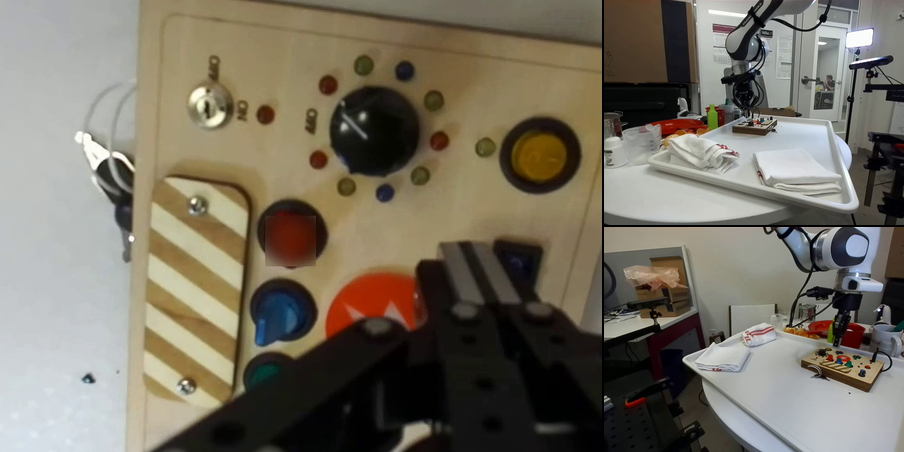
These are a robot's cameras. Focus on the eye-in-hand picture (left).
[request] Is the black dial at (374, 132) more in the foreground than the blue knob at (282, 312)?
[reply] yes
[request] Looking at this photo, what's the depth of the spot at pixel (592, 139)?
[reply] 171 millimeters
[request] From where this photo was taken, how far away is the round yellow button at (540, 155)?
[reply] 173 millimeters
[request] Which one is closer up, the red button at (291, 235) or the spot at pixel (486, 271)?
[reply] the spot at pixel (486, 271)
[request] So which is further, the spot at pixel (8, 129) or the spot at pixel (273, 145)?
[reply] the spot at pixel (8, 129)
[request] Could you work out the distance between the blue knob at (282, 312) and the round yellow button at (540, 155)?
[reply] 94 millimeters
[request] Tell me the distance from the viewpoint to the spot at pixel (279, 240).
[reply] 197 millimeters
